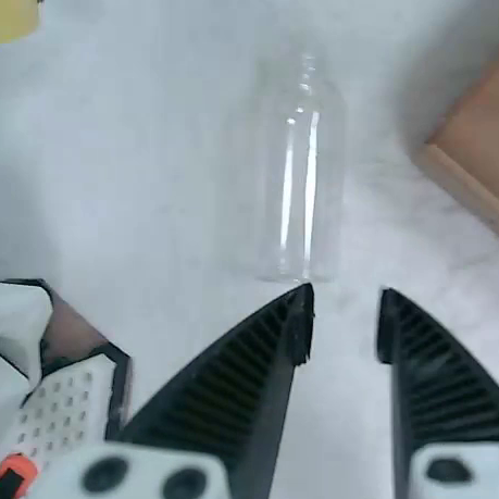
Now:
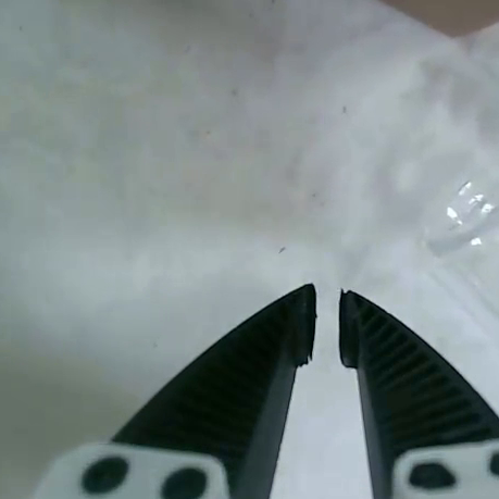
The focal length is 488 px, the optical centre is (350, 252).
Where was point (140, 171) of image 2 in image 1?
hidden
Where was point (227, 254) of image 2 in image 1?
hidden
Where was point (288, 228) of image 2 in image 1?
out of view
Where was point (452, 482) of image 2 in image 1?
on the gripper
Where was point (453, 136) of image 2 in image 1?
out of view
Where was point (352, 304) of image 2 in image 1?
on the gripper
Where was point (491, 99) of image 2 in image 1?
out of view
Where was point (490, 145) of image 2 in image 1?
out of view
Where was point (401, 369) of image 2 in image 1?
on the gripper
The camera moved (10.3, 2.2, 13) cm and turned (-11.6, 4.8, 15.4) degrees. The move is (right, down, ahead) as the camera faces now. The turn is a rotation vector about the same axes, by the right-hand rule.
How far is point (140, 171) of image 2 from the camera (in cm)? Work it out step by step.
In image 1: hidden, so can't triangulate
Depth ≈ 14.5 cm
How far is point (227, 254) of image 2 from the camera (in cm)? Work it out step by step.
In image 1: hidden, so can't triangulate
Depth ≈ 15.2 cm
